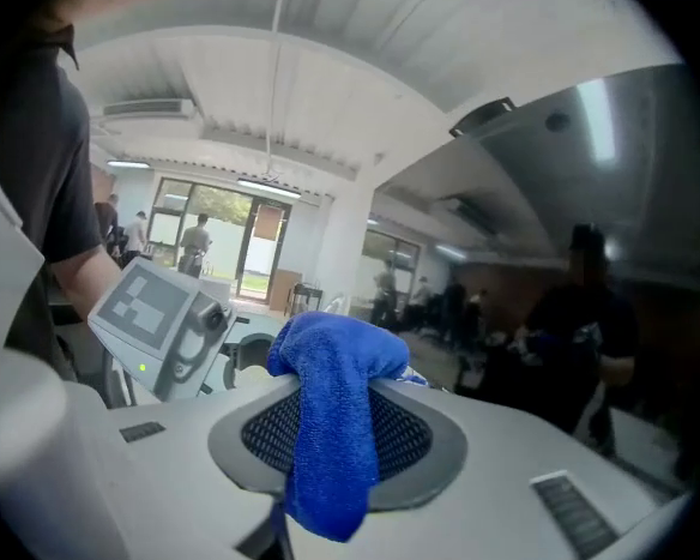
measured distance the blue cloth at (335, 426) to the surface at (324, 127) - 2458mm.
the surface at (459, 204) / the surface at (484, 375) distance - 400mm.
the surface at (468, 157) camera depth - 386mm.
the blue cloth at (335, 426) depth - 78mm.
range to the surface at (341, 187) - 3254mm.
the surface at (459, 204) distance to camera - 410mm.
